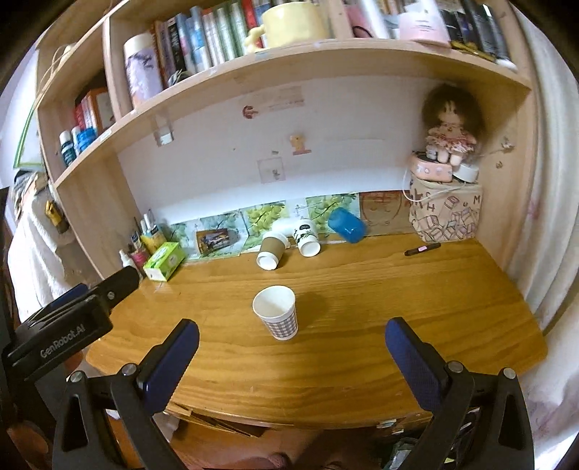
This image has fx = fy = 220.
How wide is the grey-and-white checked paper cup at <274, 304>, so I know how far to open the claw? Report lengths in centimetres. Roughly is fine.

6 centimetres.

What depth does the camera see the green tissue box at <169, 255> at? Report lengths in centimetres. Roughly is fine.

63 centimetres.

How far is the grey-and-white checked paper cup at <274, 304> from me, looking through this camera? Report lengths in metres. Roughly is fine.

0.38 metres.

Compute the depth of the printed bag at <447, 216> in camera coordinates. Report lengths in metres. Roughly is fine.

0.47 metres.

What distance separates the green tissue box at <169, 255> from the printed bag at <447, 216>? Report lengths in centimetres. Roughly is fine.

80 centimetres.

